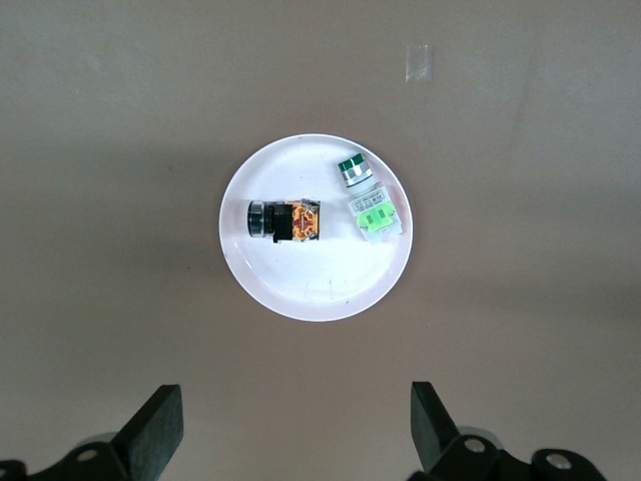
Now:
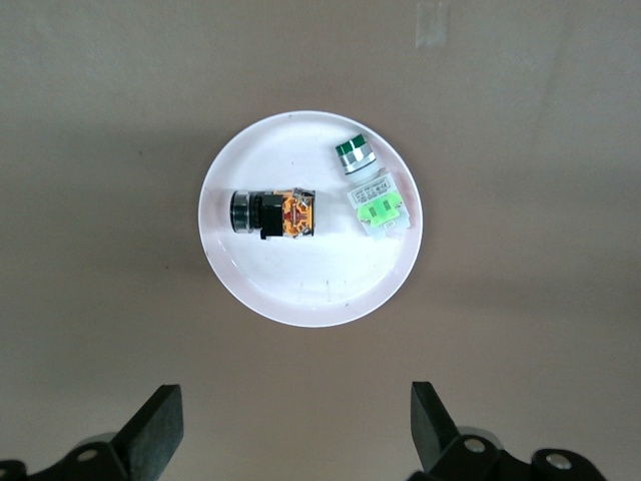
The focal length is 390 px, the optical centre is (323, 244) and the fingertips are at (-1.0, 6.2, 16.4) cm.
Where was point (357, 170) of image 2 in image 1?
[356, 184]
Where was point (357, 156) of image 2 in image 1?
[356, 172]
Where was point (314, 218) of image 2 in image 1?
[320, 225]
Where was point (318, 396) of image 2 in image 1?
[321, 387]
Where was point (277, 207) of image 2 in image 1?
[288, 214]
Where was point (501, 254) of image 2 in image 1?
[482, 257]
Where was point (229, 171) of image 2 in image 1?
[247, 184]
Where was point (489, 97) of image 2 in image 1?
[468, 123]
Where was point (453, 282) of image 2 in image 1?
[440, 282]
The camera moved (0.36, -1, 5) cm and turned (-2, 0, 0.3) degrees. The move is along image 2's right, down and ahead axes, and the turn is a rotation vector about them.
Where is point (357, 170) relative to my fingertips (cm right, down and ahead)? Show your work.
In image 1: (356, 184)
Lens distortion: small
With the camera's turn undone = (356, 184) rotated by (2, 0, -0.3) degrees = (356, 170)
Shift in x = 356 - 357 = -1 px, too small to triangulate
Depth: about 29.4 cm
Right of the camera = (x - centre x) * depth / focal length = (357 - 323) * 29.4 / 390 = 2.6 cm
Down from the camera = (y - centre y) * depth / focal length = (170 - 244) * 29.4 / 390 = -5.6 cm
Offset = (right, down, depth) - fingertips = (2.6, -5.6, 29.4) - (-1.0, 6.2, 16.4) = (3.6, -11.8, 13.0) cm
Between the fingers? no
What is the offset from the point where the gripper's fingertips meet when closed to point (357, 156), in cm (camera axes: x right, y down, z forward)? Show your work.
In image 1: (356, 172)
Lens distortion: small
With the camera's turn undone = (356, 172) rotated by (2, 0, -0.3) degrees = (356, 158)
Shift in y = 158 - 156 = 2 px, too small to triangulate
Depth: about 29.0 cm
Right of the camera = (x - centre x) * depth / focal length = (357 - 323) * 29.0 / 390 = 2.5 cm
Down from the camera = (y - centre y) * depth / focal length = (156 - 244) * 29.0 / 390 = -6.5 cm
Offset = (right, down, depth) - fingertips = (2.5, -6.5, 29.0) - (-1.0, 6.2, 16.4) = (3.5, -12.7, 12.6) cm
Between the fingers? no
